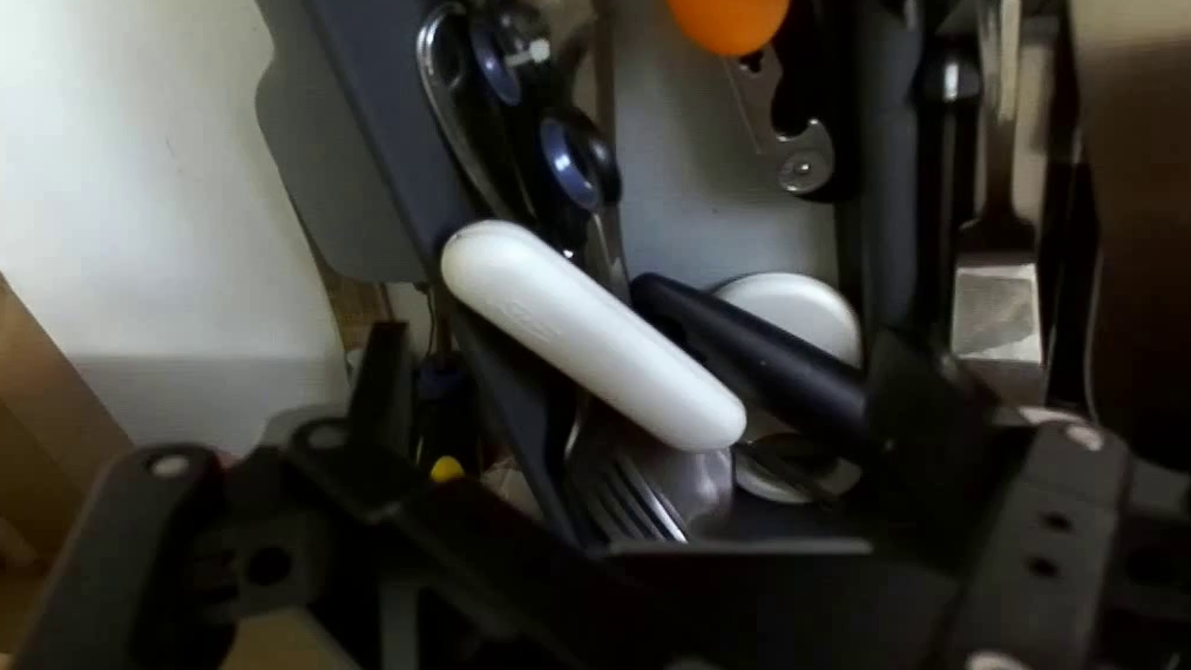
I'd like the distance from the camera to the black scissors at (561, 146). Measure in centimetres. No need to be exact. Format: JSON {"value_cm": 20}
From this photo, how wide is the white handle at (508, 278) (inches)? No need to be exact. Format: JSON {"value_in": 1}
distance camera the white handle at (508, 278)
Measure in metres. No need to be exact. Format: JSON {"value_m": 0.22}
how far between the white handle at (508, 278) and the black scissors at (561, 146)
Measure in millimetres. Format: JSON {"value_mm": 37}
